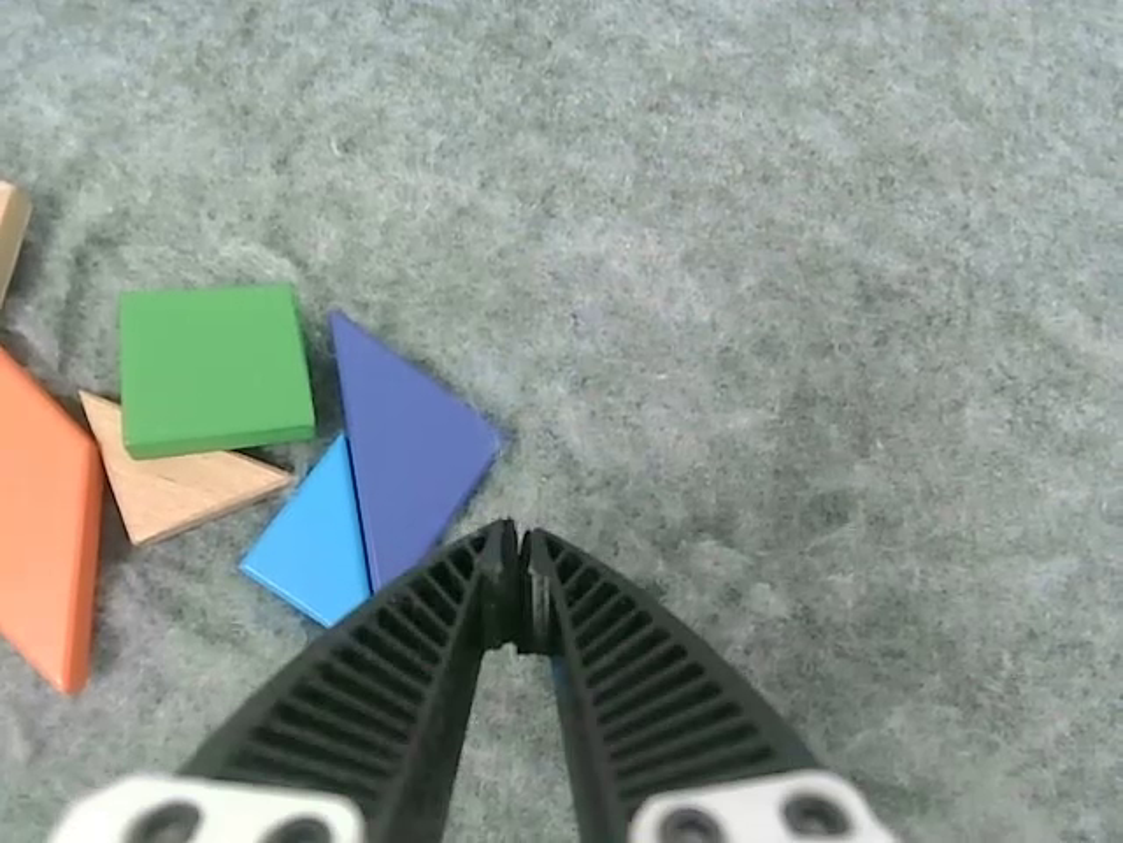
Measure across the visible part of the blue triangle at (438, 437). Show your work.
Real size: about 3.0 cm
Opposite edges: (351, 451), (493, 430)
Size in the image = sqrt((493 - 351)^2 + (451 - 430)^2) = 144 px
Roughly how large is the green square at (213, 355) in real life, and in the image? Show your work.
Real size: about 3.5 cm
Opposite edges: (209, 289), (221, 449)
Size in the image = sqrt((221 - 209)^2 + (449 - 289)^2) = 160 px
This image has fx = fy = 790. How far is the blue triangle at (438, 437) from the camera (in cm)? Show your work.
Distance = focal length * real size / size in the image = 790 * 3.0 / 144 = 16.5 cm
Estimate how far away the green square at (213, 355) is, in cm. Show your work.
Distance = focal length * real size / size in the image = 790 * 3.5 / 160 = 17.3 cm
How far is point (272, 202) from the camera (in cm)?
18.6
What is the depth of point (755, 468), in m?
0.19
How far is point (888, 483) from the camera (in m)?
0.20
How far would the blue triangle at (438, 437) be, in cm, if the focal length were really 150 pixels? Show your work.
Distance = focal length * real size / size in the image = 150 * 3.0 / 144 = 3.1 cm
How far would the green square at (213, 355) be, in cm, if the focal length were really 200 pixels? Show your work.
Distance = focal length * real size / size in the image = 200 * 3.5 / 160 = 4.4 cm
